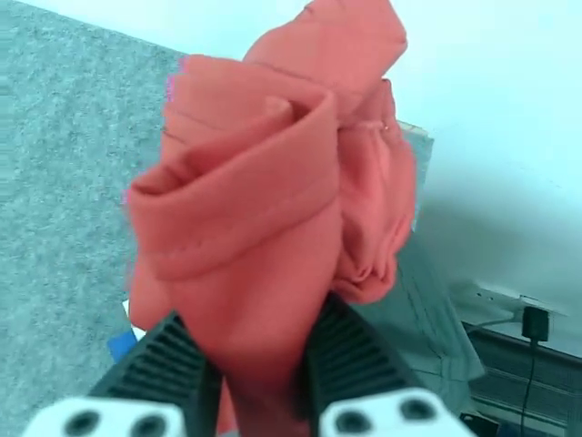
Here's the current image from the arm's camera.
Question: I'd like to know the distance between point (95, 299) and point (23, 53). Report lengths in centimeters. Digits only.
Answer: 21.7

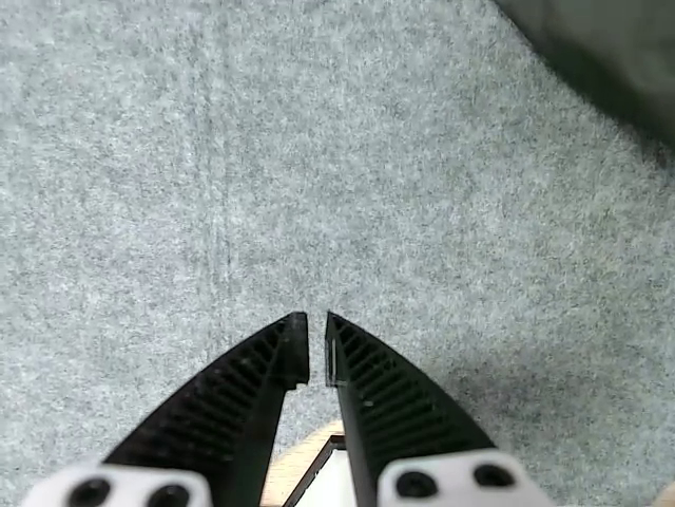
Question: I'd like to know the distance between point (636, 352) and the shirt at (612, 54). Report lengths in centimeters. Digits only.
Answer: 15.0

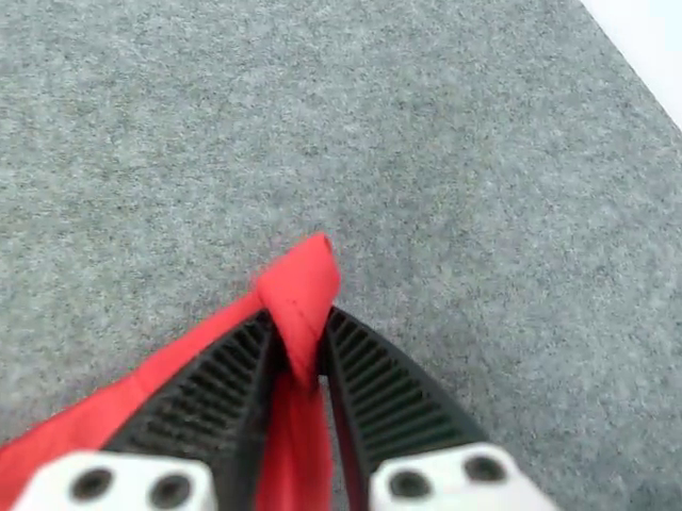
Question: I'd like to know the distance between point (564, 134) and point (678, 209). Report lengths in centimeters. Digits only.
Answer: 6.9

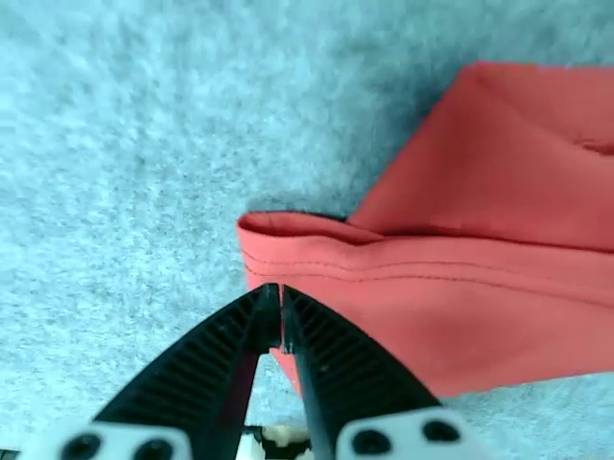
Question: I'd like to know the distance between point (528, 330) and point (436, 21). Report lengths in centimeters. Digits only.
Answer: 14.0

